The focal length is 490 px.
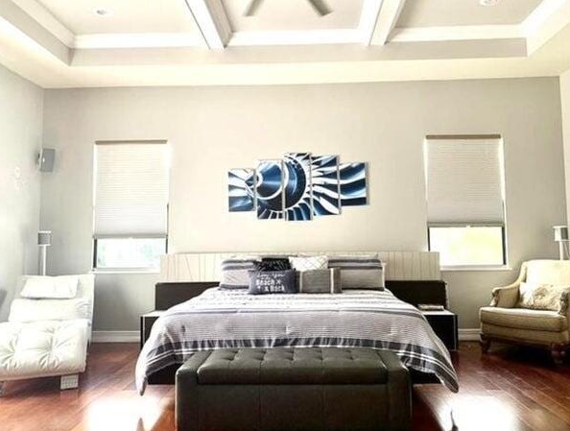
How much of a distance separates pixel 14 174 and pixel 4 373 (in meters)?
2.47

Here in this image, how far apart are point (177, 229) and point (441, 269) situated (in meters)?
3.09

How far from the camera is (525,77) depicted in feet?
18.5

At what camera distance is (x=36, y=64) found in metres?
5.06

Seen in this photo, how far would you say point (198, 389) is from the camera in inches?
105

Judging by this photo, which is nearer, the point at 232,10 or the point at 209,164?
the point at 232,10

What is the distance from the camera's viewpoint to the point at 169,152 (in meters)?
5.74

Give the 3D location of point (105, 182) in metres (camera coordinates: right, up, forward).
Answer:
(-2.13, 0.39, 5.76)

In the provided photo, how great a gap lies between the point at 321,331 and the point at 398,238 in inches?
101

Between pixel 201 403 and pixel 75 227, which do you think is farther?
pixel 75 227

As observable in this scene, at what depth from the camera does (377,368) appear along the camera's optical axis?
8.78ft

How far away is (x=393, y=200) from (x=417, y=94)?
1.27 meters

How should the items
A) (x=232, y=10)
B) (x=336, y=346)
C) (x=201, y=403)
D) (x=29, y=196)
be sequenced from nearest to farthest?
(x=201, y=403) < (x=336, y=346) < (x=232, y=10) < (x=29, y=196)

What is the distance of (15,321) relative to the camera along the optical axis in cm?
461

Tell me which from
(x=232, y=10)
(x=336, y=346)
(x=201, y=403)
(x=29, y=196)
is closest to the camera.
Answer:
(x=201, y=403)

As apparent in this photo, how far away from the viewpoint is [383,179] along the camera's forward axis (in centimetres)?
566

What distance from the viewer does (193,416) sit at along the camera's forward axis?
2663mm

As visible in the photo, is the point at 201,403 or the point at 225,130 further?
the point at 225,130

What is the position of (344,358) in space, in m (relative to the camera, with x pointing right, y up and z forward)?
(0.35, -0.83, 2.84)

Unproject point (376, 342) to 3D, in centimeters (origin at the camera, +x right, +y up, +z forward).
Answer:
(62, -85, 330)

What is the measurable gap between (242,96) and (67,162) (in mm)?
2215

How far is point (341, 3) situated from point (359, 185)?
201cm

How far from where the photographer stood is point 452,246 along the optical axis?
5.67 metres
